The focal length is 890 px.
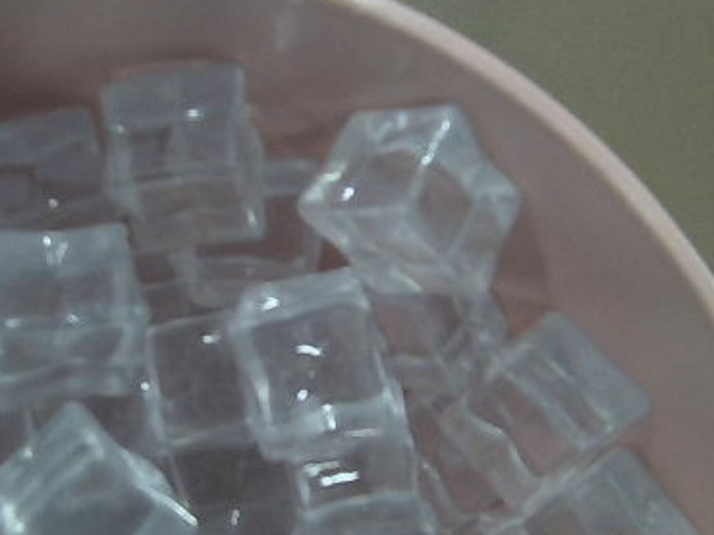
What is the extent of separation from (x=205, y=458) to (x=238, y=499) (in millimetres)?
10

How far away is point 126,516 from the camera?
0.460 ft

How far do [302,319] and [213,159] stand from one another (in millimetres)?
32

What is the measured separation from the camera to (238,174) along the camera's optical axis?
14.2 cm

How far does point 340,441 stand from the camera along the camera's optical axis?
0.513ft

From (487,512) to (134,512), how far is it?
2.62 inches

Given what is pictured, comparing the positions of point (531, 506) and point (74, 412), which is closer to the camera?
point (74, 412)

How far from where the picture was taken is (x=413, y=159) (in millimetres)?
143

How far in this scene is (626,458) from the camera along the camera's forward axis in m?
0.156

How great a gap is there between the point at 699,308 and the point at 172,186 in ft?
0.267

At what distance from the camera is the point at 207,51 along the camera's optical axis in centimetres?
13.4

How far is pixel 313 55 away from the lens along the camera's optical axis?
0.135 m

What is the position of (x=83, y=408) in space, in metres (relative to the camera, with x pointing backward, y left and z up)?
(-0.140, 0.044, -0.023)

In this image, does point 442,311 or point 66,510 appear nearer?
point 66,510

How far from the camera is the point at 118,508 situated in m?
0.140

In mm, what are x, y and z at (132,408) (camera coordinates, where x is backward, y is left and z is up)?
(-147, 38, -24)

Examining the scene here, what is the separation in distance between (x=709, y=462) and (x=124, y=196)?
0.101 metres

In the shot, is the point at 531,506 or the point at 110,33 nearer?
the point at 110,33

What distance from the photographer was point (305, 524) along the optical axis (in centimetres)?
15.7

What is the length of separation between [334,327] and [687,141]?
144 mm

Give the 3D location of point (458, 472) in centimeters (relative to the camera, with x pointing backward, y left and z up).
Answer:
(-16.8, -1.9, -3.8)
